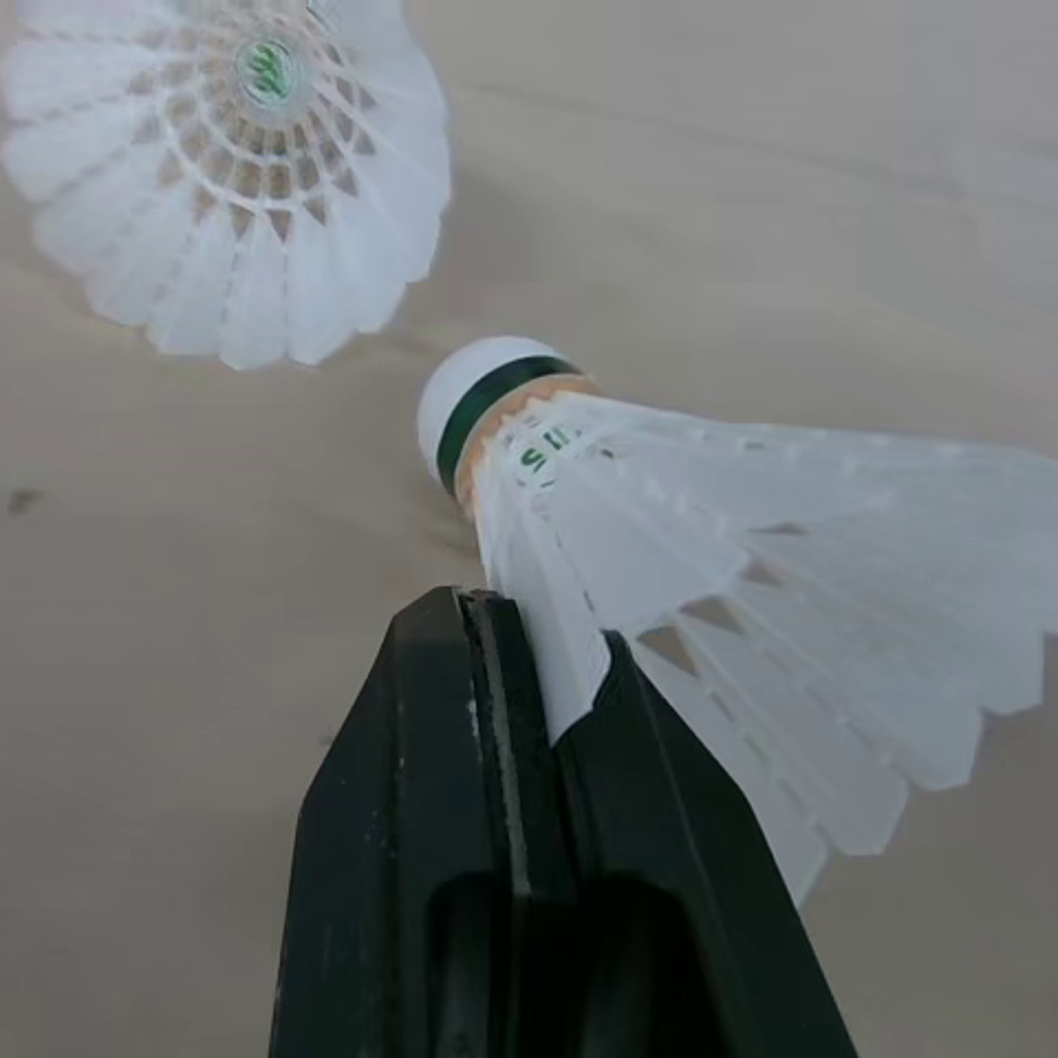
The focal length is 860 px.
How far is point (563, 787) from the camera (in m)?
0.062
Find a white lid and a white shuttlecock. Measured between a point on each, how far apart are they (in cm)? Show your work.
White lid: at (472, 362), depth: about 12.3 cm
White shuttlecock: at (232, 164), depth: about 14.3 cm
Gap in the image plane: about 5.4 cm
Depth gap = 14.3 - 12.3 = 2.0 cm
Total distance = sqrt(gap in the image plane^2 + depth gap^2) = sqrt(5.4^2 + 2.0^2) = 5.8 cm
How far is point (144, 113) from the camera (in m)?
0.139
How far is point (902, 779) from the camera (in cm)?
10.6
